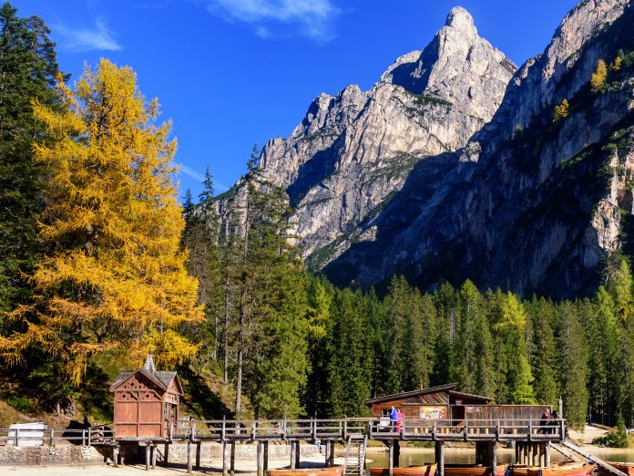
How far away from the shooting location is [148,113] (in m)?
42.9

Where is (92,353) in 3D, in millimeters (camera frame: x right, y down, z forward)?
(-12989, 6729, 41926)

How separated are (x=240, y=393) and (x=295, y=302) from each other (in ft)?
38.3

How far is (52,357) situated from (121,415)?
5169 millimetres

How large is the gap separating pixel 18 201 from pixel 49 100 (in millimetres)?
11148

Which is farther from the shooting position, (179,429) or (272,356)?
(272,356)

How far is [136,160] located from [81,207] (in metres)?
4.17

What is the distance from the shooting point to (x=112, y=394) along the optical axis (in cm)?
4688

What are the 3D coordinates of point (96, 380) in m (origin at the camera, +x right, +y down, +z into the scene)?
(-14.93, 9.73, 48.99)

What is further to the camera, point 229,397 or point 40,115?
point 229,397

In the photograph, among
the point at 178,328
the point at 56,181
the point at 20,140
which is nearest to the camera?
the point at 56,181

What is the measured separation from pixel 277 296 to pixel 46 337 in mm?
23990

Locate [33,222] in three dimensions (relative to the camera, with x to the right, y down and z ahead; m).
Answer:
(-17.92, -1.02, 45.99)

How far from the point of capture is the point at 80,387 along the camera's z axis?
4717 centimetres

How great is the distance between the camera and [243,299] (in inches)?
2226

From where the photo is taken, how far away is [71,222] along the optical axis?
4054 cm

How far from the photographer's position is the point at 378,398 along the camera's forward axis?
167ft

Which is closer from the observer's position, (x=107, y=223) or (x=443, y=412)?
(x=107, y=223)

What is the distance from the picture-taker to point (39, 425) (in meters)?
38.5

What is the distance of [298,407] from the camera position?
66.1 m

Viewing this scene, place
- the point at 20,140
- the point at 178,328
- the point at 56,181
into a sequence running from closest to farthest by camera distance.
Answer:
the point at 56,181 → the point at 20,140 → the point at 178,328

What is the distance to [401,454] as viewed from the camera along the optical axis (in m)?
73.5

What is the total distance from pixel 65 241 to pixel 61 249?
69 cm
